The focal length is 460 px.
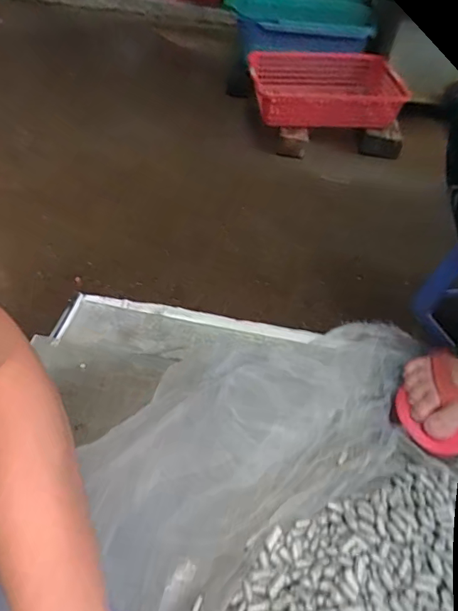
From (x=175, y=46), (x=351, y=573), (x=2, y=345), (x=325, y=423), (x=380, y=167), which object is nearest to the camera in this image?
(x=2, y=345)

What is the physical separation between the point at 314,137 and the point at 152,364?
1.032m

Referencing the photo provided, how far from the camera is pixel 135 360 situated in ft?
1.886

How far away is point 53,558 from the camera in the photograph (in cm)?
24.5

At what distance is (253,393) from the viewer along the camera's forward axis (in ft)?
1.607

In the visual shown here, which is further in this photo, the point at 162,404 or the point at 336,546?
the point at 162,404

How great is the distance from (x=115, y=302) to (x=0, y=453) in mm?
389

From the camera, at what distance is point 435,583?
1.266ft

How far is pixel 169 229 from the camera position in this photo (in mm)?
1083

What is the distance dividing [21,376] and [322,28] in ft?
4.822

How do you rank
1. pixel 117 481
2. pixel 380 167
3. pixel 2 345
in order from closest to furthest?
pixel 2 345 → pixel 117 481 → pixel 380 167

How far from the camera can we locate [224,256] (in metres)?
1.049

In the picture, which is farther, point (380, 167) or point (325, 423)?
point (380, 167)

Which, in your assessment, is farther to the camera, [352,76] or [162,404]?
[352,76]

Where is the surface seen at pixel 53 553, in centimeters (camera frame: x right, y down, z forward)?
(-9.4, 13.3, 24.6)

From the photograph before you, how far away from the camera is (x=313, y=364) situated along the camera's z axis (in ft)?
1.738

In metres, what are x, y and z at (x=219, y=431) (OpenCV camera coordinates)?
(-0.010, 0.125, 0.456)

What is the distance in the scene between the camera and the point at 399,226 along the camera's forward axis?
1.053 m

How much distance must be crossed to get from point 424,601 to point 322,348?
0.914 feet

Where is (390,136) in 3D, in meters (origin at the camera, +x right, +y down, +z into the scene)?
(0.467, -0.489, 1.332)

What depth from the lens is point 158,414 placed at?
469 mm

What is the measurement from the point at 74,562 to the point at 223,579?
0.204m

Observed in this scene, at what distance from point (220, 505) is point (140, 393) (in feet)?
0.556
